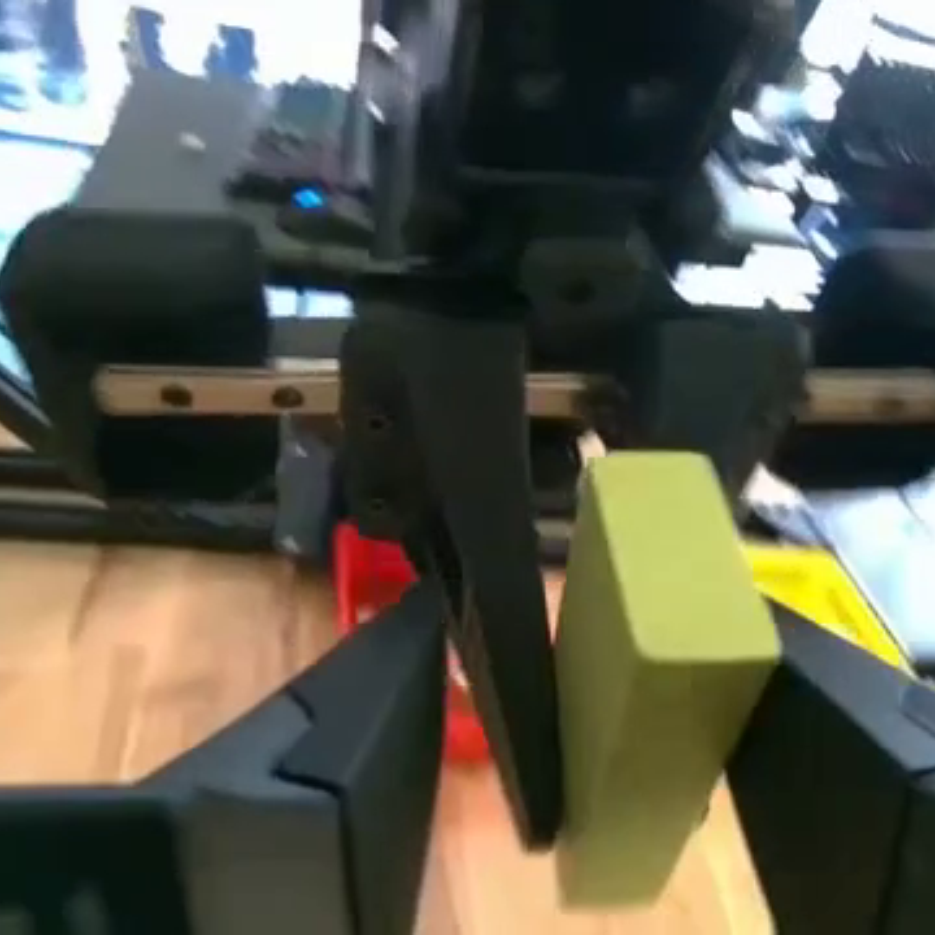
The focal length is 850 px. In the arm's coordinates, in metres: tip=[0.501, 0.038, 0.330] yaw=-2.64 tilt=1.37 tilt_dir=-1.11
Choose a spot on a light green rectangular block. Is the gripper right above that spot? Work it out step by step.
Light green rectangular block: pixel (671, 648)
Where the gripper would land: (581, 612)
Error right in the picture: about 0.003 m
Error up in the picture: about -0.021 m
Picture right, in the arm's axes = (cos(yaw), sin(yaw)) = (cos(-2.64), sin(-2.64)) = (-0.877, -0.481)
Picture up, in the arm's axes = (-sin(yaw), cos(yaw)) = (0.481, -0.877)
Move = error right * picture right + error up * picture up = 0.003 * (-0.877, -0.481) + (-0.021) * (0.481, -0.877) = (-0.013, 0.017) m
Goal = tip + move = (0.501, 0.038) + (-0.013, 0.017) = (0.488, 0.055) m
Length of the move = sqrt((-0.013)^2 + 0.017^2) = 0.021 m
Lined up (within 0.02 m)? 0.021 >= 0.02, so no
